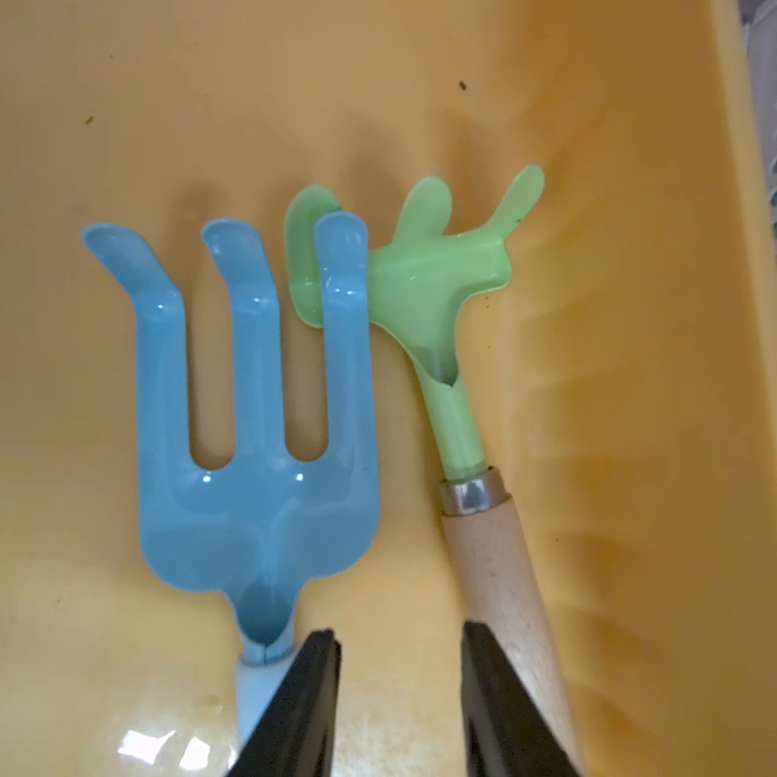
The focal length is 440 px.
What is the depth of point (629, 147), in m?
0.106
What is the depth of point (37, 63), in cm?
12.8
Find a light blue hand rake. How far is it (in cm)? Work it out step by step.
Position in the image: (251, 527)
Endpoints: (139, 484), (377, 472)
Span in the image = √((377 − 139)² + (484 − 472)²) = 238 px
True span ≈ 6.5 cm
Depth = focal length × true span ÷ span in the image = 440 × 6.5 ÷ 238 = 12.0 cm
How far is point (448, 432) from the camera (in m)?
0.131
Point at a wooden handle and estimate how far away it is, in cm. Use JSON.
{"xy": [484, 538], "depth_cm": 12.5}
